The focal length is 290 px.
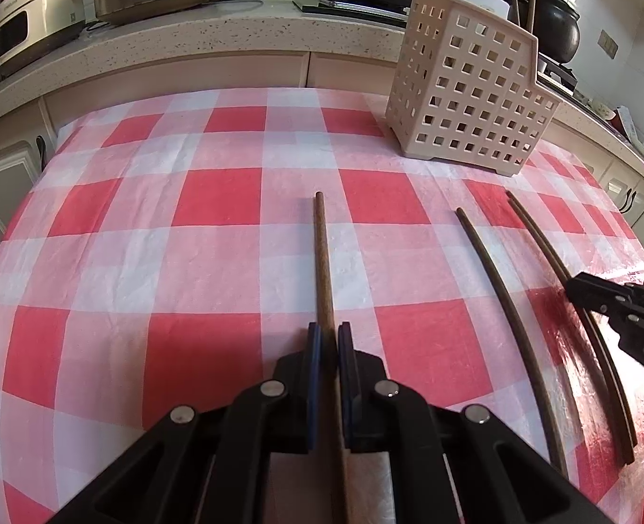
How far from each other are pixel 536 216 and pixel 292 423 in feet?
0.914

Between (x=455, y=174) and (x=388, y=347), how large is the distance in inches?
7.14

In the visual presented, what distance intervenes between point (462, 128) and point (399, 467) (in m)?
0.253

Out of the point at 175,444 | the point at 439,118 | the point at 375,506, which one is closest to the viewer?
the point at 175,444

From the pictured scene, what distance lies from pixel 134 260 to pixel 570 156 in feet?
2.168

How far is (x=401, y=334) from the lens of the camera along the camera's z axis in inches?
5.48

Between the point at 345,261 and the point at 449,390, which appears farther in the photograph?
the point at 345,261

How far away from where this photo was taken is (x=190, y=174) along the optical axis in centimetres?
19.3

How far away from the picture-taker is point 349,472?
0.097 metres

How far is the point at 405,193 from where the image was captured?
20.7 centimetres

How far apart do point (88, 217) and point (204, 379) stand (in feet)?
0.488

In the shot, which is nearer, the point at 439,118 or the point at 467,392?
the point at 467,392

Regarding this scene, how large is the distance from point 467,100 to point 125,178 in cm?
27.8

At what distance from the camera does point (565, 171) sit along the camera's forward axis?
0.324 meters

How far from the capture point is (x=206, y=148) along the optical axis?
215 mm

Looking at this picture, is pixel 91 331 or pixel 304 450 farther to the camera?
pixel 91 331

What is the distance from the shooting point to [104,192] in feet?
0.570

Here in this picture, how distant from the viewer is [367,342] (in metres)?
0.135

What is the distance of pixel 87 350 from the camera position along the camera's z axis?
0.108 meters

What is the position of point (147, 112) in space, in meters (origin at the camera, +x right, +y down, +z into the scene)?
(-0.195, -0.166, 0.253)

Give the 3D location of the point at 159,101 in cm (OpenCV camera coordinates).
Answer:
(-19.3, -18.8, 26.8)

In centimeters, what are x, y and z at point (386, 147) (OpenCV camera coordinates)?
(5.8, -10.3, 24.6)

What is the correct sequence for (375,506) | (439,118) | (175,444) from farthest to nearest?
(439,118)
(375,506)
(175,444)
